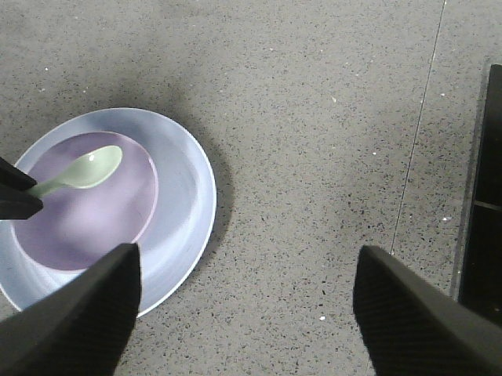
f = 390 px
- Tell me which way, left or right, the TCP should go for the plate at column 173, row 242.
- left
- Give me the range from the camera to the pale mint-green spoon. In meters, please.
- 0.340 meters
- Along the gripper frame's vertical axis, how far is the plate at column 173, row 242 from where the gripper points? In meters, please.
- down 0.121 meters
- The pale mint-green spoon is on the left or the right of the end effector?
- left
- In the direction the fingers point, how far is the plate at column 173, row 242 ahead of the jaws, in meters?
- 0.224 meters
